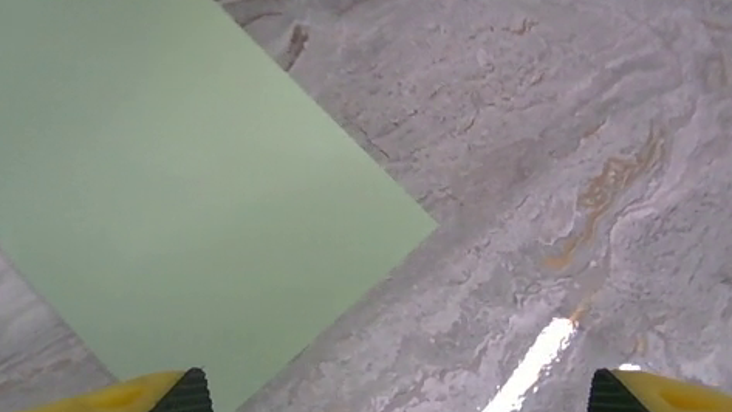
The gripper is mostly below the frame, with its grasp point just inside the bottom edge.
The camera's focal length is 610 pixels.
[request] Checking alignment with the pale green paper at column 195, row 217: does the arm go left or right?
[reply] left
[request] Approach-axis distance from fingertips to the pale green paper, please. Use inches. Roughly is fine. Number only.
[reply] 4
